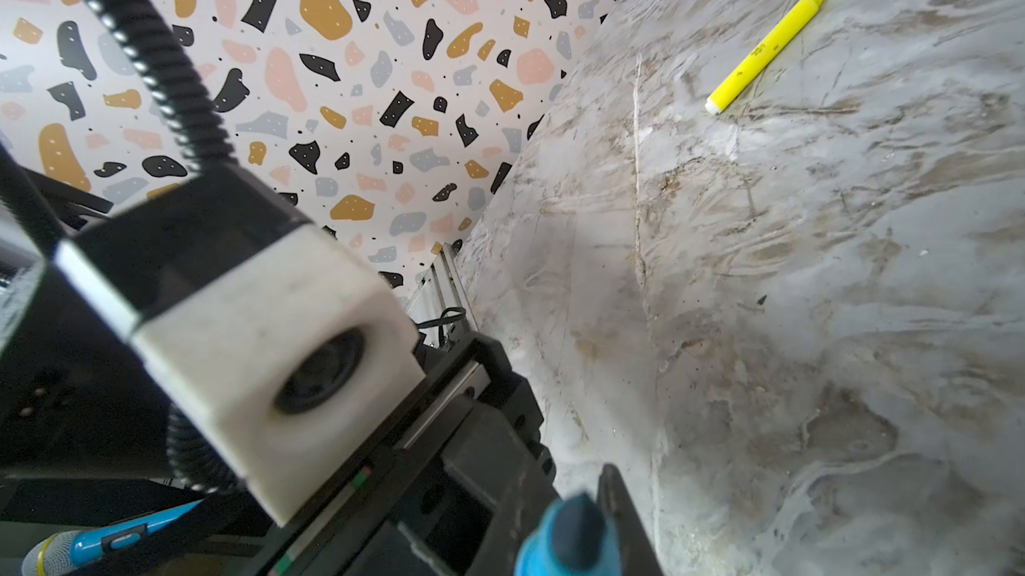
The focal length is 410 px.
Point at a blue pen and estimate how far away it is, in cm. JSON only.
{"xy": [569, 573], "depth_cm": 6.4}
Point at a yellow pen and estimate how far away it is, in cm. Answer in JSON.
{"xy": [771, 45], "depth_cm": 31.1}
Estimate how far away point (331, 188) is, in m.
0.611
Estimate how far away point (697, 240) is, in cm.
29.9
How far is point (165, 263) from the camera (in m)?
0.065
